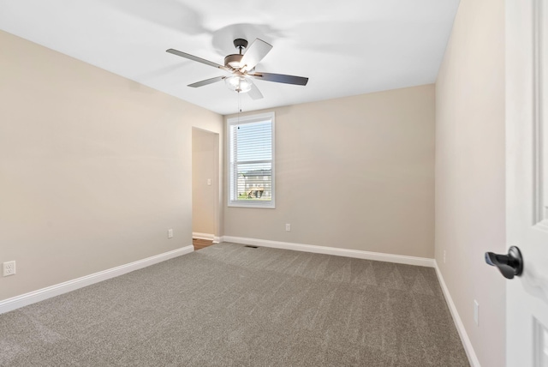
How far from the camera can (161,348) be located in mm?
1679

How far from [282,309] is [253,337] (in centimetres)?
47

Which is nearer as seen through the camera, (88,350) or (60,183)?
(88,350)

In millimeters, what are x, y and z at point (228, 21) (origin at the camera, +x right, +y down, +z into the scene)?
(-395, -1390, 2066)

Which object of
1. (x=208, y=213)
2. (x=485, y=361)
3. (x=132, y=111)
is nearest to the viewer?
(x=485, y=361)

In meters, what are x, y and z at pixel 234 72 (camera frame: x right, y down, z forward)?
(-0.39, -1.09, 2.36)

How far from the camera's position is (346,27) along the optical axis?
2135 mm

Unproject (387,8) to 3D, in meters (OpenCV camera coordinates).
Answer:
(0.90, -1.39, 1.90)

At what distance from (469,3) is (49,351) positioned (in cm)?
369

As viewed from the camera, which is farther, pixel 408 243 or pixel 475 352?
pixel 408 243

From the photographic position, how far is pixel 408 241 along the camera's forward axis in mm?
3414

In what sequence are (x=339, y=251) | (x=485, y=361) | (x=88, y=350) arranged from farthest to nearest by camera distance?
(x=339, y=251) → (x=88, y=350) → (x=485, y=361)

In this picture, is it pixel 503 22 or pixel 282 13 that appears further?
pixel 282 13

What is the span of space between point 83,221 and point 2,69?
5.21 feet

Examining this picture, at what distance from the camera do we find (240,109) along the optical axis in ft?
14.5

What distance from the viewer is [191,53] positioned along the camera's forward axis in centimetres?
256

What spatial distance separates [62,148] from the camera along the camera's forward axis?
8.42ft

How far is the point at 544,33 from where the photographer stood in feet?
1.64

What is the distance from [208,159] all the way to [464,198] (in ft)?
13.9

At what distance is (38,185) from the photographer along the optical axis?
2.39 meters

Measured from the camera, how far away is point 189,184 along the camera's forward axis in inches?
162

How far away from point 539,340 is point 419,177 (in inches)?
127

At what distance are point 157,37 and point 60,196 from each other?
1.94 metres
